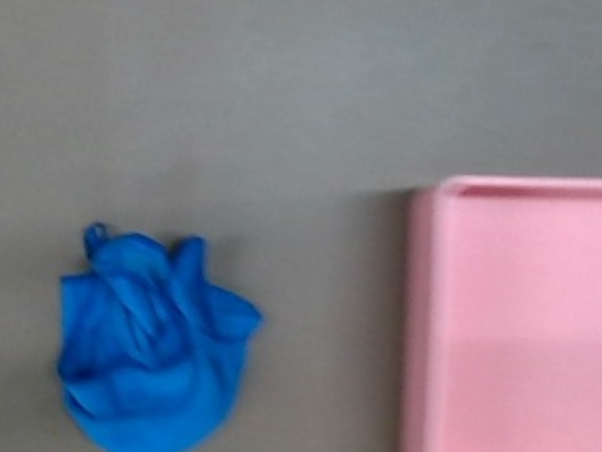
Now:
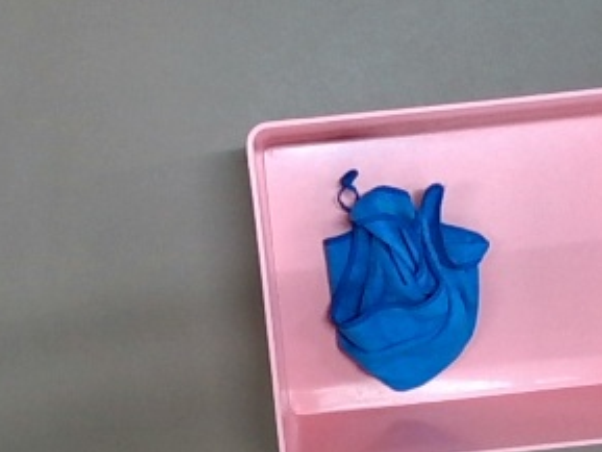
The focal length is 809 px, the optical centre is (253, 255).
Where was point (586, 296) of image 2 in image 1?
out of view
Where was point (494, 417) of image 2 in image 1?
out of view
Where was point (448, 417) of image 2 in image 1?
out of view
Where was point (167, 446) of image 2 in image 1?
out of view
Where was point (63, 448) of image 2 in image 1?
out of view
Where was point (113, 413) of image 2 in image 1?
out of view
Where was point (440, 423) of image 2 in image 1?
out of view
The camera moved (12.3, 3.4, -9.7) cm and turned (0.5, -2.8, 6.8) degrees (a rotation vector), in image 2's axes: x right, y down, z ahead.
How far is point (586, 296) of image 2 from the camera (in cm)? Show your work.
Match in image 1: out of view, so can't triangulate
Depth ~ 64.0 cm
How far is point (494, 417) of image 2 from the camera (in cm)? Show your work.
Match in image 1: out of view, so can't triangulate
Depth ~ 61.2 cm
